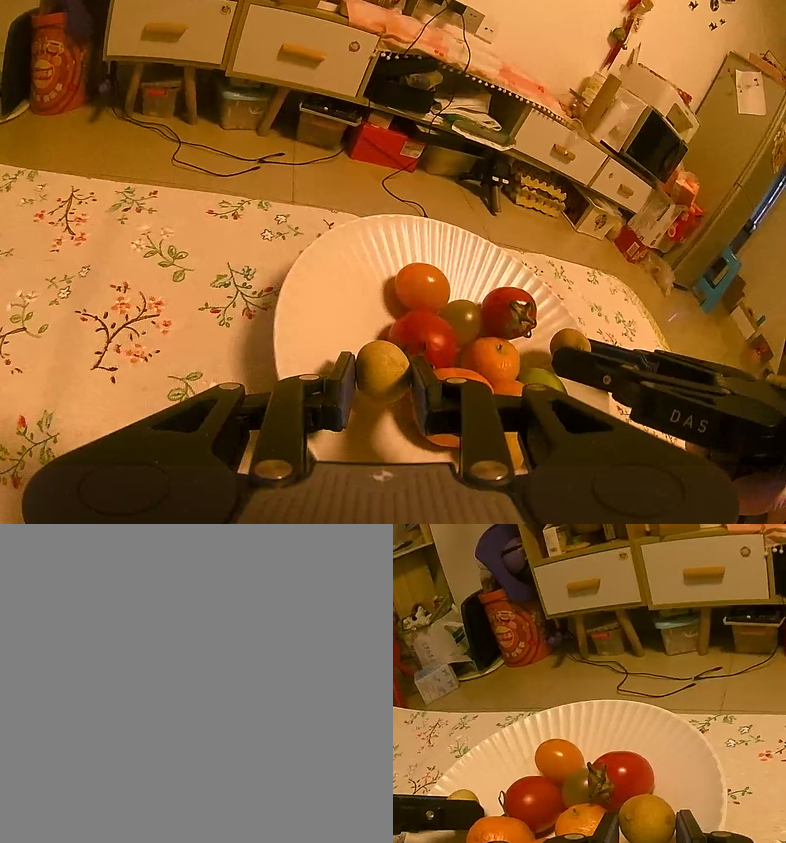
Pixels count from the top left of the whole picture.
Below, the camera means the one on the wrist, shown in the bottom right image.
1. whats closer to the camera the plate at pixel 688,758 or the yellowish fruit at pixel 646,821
The nearer one is the yellowish fruit.
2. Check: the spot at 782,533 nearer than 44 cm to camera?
no
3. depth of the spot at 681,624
111.9 cm or so.
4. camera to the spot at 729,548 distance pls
About 89.5 cm from the camera.
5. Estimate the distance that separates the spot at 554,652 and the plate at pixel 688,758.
133.4 cm
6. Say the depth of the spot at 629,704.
26.1 cm, roughly.
